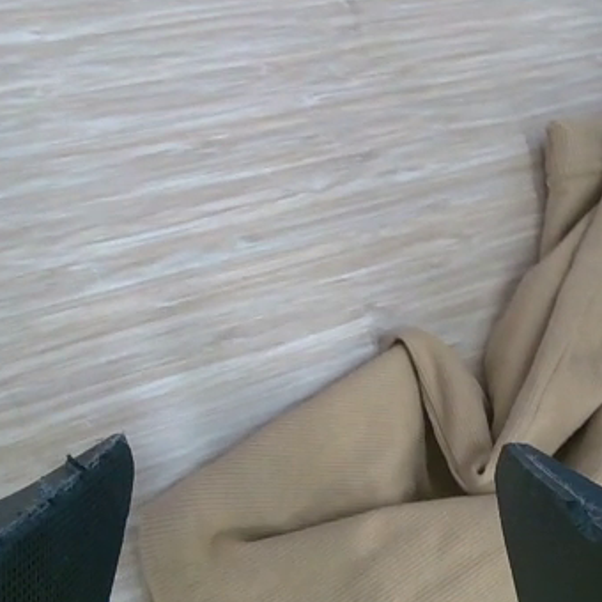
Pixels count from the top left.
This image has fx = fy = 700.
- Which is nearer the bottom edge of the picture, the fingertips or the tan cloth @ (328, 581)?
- the tan cloth @ (328, 581)
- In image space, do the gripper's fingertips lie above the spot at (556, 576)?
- yes
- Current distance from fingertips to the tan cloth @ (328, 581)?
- 0.098 meters
